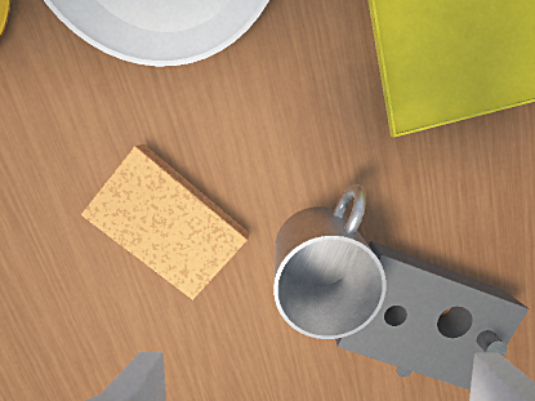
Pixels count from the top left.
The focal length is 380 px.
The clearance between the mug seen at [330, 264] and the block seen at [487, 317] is 0.5 cm.
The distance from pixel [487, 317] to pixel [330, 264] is 16.4 cm.
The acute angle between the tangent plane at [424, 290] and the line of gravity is 90°.
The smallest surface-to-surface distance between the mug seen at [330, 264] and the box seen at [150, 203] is 2.8 cm.
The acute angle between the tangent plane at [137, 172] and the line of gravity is 90°.
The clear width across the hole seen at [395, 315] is 2.3 cm.
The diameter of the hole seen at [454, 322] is 3.6 cm.
